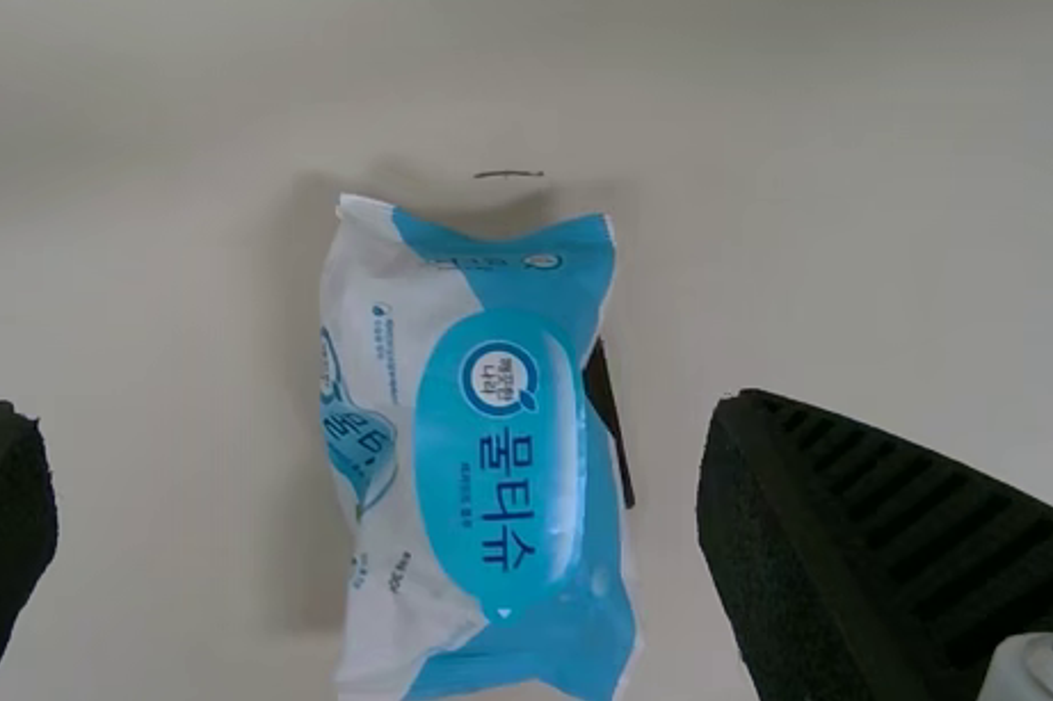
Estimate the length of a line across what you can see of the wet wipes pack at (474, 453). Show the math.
Physical size ≈ 13.0 cm
Endpoints: (461, 236), (488, 685)
Size in pixels = √((488 − 461)² + (685 − 236)²) = 450 px
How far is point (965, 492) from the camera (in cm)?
8.8
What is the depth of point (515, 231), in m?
0.290
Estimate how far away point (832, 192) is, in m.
0.307
